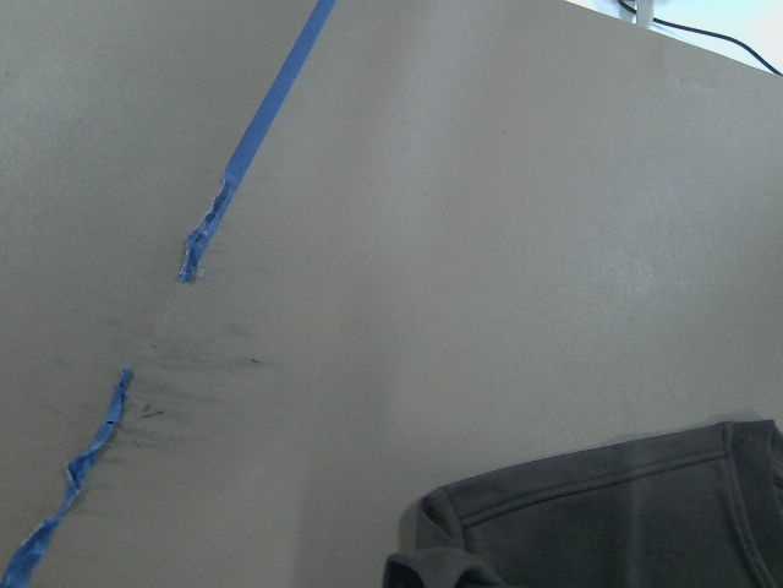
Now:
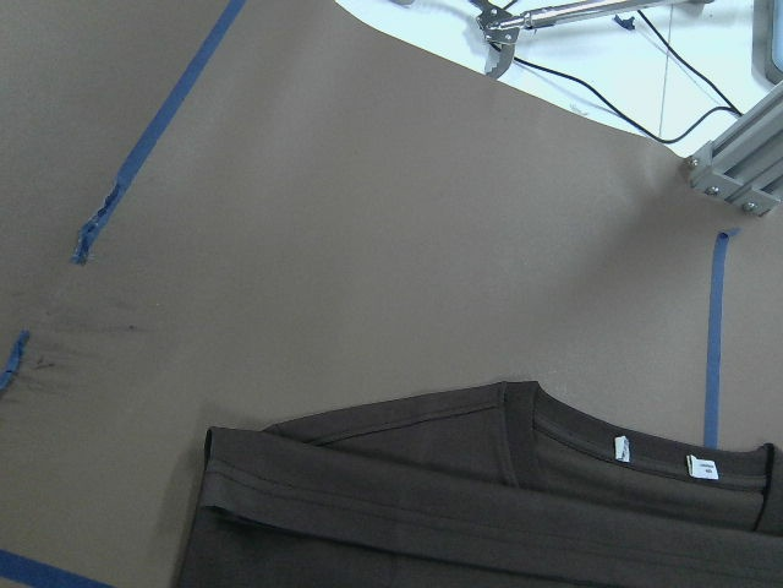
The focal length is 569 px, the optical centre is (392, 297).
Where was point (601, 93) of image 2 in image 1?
[756, 52]
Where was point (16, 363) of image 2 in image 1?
[118, 411]
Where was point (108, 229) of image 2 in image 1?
[218, 238]
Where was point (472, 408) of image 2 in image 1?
[691, 459]
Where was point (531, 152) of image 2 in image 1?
[719, 121]
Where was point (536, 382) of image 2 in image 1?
[772, 422]
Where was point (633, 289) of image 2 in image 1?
out of view
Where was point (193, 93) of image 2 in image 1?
[307, 69]
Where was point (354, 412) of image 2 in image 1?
[538, 467]
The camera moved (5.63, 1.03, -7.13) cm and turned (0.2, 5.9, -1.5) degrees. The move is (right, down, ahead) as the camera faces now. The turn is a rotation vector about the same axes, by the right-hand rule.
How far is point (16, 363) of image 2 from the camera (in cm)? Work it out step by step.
In image 1: (118, 411)
Lens distortion: small
With the camera's turn undone = (118, 411) rotated by (-0.2, -5.9, 1.5) degrees = (38, 411)
Parallax in y = 411 − 363 = 48 px
Pixels from centre = 411 − 297 = 114 px
Depth = (focal length × move down − pixels from centre × move ahead) ÷ parallax = (569 × 1.03 − 114 × (-7.13)) ÷ 48 = (586.07 − (-812.82)) ÷ 48 = 1398.89 ÷ 48 = 29.1 cm
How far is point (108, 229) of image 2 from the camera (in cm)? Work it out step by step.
In image 1: (218, 238)
Lens distortion: small
With the camera's turn undone = (218, 238) rotated by (-0.2, -5.9, 1.5) degrees = (153, 232)
Parallax in x = 153 − 108 = 45 px
Pixels from centre = 153 − 392 = -239 px
Depth = (focal length × move right − pixels from centre × move ahead) ÷ parallax = (569 × 5.63 − (-239) × (-7.13)) ÷ 45 = (3203.47 − 1704.07) ÷ 45 = 1499.4 ÷ 45 = 33.3 cm
